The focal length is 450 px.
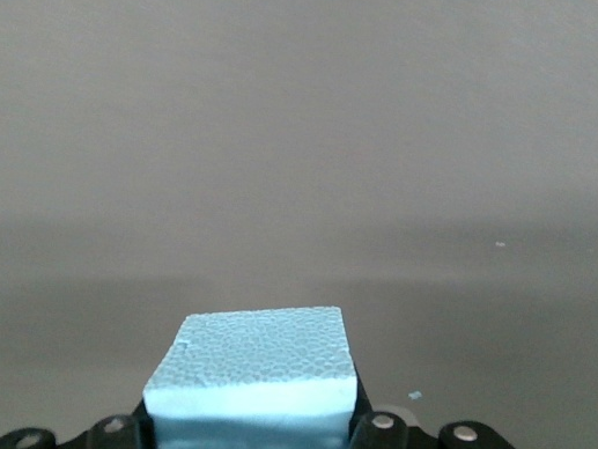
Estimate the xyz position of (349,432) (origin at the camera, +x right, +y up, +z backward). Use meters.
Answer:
(0.014, -0.057, -0.121)

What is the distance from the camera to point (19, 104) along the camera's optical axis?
0.324m

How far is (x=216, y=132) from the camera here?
1.088ft

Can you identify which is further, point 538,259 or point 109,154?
point 538,259

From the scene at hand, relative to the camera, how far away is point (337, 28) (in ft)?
1.039

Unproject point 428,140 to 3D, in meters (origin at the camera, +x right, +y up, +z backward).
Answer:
(0.096, 0.062, -0.336)

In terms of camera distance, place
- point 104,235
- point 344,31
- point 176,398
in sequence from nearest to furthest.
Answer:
point 176,398 < point 344,31 < point 104,235

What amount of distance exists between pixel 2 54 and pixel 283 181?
0.724ft

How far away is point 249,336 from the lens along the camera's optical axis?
144 mm

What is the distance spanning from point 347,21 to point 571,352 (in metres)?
0.325

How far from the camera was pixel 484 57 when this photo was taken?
1.059 feet

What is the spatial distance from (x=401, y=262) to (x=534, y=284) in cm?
11.1

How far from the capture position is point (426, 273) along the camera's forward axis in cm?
36.0

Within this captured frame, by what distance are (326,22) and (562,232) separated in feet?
0.793

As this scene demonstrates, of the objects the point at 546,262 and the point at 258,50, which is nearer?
the point at 258,50

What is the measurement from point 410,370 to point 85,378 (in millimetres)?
278

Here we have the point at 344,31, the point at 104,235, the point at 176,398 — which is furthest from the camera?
the point at 104,235

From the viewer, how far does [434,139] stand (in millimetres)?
336

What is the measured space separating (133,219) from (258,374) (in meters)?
0.257

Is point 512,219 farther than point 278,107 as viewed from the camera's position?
Yes

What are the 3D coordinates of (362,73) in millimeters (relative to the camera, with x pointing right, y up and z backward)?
(45, 108, -324)

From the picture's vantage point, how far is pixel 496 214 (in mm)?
350

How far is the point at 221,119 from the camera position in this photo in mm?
329
